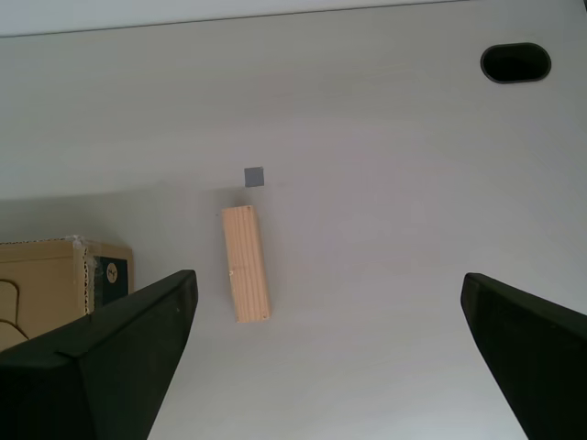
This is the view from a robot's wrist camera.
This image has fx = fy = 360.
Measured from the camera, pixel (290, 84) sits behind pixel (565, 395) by 41.0 cm.
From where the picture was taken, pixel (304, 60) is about 48.7 cm away.
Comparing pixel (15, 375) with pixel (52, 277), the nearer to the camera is pixel (15, 375).
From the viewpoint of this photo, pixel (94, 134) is 46.0 cm away.
